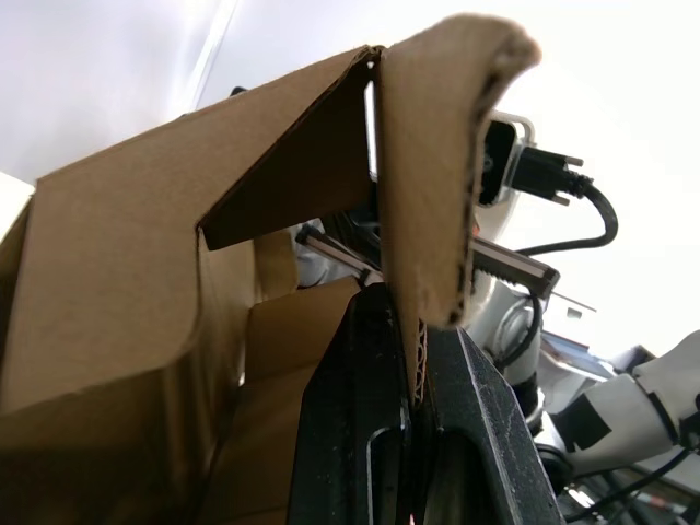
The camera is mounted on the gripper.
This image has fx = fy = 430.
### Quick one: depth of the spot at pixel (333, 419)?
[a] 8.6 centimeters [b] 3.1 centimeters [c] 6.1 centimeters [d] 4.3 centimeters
c

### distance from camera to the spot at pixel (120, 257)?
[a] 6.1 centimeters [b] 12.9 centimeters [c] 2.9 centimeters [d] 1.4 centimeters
a

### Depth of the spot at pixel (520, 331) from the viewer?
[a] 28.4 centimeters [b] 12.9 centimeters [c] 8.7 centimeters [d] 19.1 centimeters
a

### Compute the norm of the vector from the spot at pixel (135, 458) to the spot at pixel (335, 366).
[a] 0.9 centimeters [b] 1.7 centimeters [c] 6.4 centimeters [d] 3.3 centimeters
d

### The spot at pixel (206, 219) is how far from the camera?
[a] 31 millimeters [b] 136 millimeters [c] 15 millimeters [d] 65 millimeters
d

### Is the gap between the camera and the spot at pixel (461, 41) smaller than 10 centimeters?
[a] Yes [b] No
a

